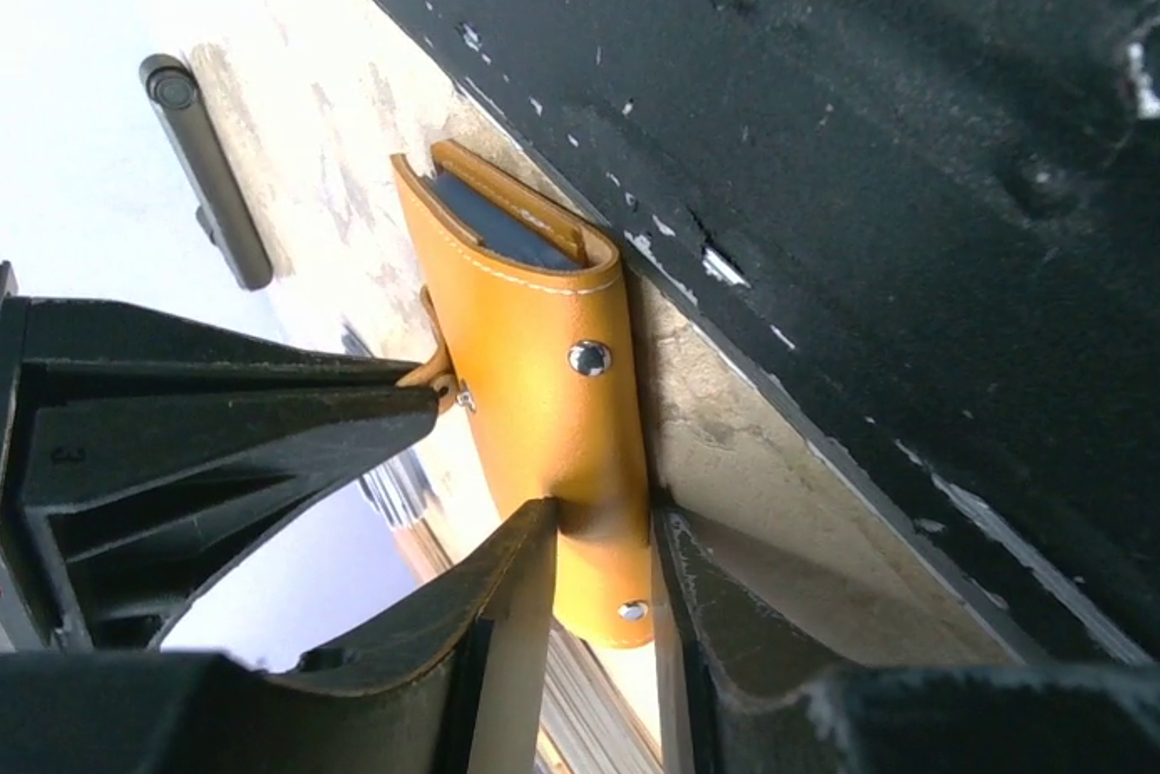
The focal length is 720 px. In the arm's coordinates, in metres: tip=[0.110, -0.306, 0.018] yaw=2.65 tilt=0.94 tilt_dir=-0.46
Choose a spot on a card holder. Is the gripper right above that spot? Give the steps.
Card holder: pixel (524, 285)
Where the gripper would land: (603, 519)
Gap right in the picture ~ -0.016 m
Gap up in the picture ~ 0.053 m
Picture right, in the arm's axes = (cos(yaw), sin(yaw)) = (cos(2.65), sin(2.65)) = (-0.882, 0.472)
Picture up, in the arm's axes = (-sin(yaw), cos(yaw)) = (-0.472, -0.882)
Move = gap right * picture right + gap up * picture up = -0.016 * (-0.882, 0.472) + 0.053 * (-0.472, -0.882) = (-0.011, -0.054) m
Target = tip + move = (0.110, -0.306) + (-0.011, -0.054) = (0.099, -0.360) m
Distance to move = sqrt((-0.011)**2 + (-0.054)**2) = 0.055 m
Lined up (within 0.02 m)? 0.055 >= 0.02, so no
